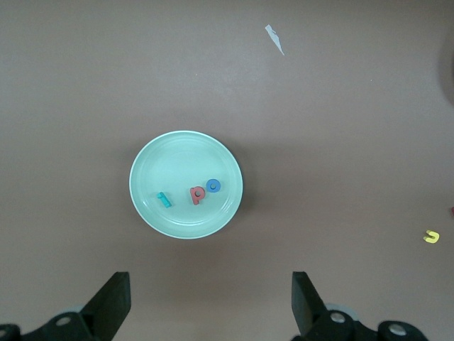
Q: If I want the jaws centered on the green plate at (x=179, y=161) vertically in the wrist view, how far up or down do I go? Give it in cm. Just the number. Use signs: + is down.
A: -5.4
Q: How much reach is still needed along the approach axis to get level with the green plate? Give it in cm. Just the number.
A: 33.5
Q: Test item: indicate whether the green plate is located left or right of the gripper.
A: left
